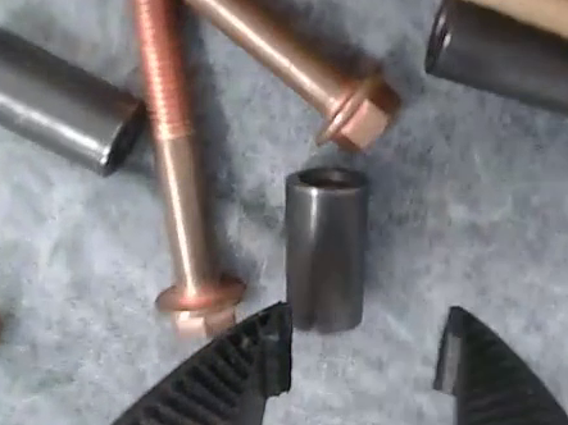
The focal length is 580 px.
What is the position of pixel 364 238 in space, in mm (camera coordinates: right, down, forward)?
(18, 6, 125)

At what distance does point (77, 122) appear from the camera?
0.121 m

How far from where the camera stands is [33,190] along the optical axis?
0.142 m

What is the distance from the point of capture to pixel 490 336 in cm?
11.3

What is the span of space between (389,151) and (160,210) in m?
0.055

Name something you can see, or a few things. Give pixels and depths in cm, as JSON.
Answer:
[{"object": "sleeve", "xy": [325, 250], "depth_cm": 12.3}]

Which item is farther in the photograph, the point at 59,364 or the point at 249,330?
the point at 59,364

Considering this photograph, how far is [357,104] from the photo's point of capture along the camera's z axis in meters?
0.112

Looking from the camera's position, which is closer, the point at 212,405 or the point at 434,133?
the point at 212,405

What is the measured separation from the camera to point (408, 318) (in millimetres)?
144

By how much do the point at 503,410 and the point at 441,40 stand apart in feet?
0.222

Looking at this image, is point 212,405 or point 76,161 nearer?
point 212,405

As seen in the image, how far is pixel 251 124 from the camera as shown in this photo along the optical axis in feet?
0.433

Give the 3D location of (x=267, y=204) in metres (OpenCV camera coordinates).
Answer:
(-0.004, -0.002, 0.137)

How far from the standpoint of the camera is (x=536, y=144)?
0.126 meters

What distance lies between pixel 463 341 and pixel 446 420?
0.052m

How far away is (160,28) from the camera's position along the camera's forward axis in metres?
0.121
